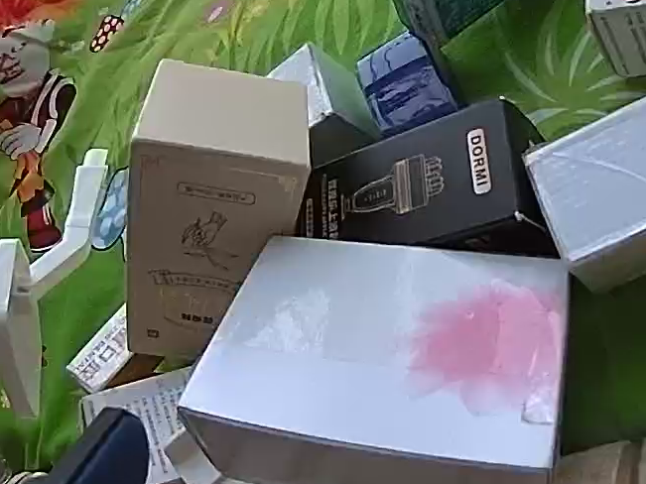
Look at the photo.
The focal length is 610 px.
Operator: How much jaw opening does the pink blotch at (490, 345) require? A rough figure will do. Say it as you would aloud.
Robot: thirty-six millimetres
Operator: How far does the camera sit from the pink blotch at (490, 345)? A rough figure will do. Say it as you would aloud.
Robot: one hundred forty millimetres
